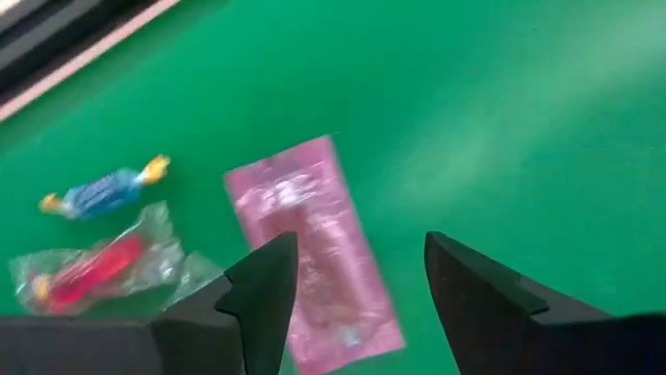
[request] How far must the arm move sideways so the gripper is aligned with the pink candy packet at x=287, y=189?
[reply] 1.3 in to the left
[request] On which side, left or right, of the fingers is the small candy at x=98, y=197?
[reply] Left
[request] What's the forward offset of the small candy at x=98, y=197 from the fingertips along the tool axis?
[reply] 2.0 in
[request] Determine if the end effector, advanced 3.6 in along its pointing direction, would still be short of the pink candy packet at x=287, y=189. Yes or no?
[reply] No
